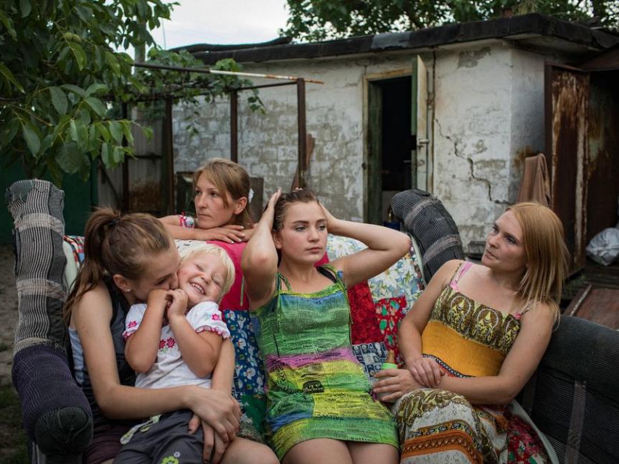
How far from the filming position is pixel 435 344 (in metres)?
2.57

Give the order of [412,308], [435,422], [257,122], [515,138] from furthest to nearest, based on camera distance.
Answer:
[257,122]
[515,138]
[412,308]
[435,422]

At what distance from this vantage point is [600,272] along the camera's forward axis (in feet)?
22.7

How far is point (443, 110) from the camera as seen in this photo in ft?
23.3

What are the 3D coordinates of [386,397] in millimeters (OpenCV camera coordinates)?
(279, 602, 2427)

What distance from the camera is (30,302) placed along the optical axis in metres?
2.36

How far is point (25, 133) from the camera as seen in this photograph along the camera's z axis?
289 centimetres

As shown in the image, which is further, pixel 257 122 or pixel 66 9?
pixel 257 122

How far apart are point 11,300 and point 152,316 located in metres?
5.33

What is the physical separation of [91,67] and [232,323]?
5.62 ft

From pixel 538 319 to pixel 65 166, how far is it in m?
2.04

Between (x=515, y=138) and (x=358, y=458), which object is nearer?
(x=358, y=458)

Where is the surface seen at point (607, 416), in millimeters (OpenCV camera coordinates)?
(942, 584, 2126)

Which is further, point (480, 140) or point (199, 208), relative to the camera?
point (480, 140)

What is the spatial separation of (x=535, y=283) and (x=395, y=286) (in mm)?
740

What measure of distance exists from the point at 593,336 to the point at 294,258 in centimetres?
108

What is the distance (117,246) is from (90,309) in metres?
0.22

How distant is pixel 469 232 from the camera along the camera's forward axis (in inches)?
272

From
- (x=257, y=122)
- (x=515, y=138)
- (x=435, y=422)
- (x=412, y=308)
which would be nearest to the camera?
(x=435, y=422)

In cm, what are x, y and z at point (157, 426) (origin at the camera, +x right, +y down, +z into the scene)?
(-46, 59, 201)

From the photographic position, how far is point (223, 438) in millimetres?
2012

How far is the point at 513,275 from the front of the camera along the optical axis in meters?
2.53

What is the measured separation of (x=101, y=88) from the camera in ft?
10.3
